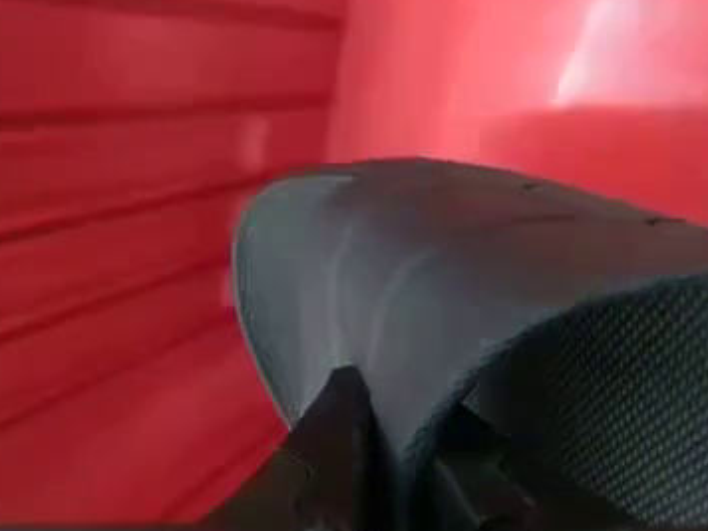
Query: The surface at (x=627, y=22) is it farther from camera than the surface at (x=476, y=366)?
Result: Yes.
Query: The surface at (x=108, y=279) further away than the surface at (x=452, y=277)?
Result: Yes.
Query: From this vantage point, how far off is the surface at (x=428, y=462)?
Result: 7.4 centimeters.
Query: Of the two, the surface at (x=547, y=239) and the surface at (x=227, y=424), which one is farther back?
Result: The surface at (x=227, y=424).
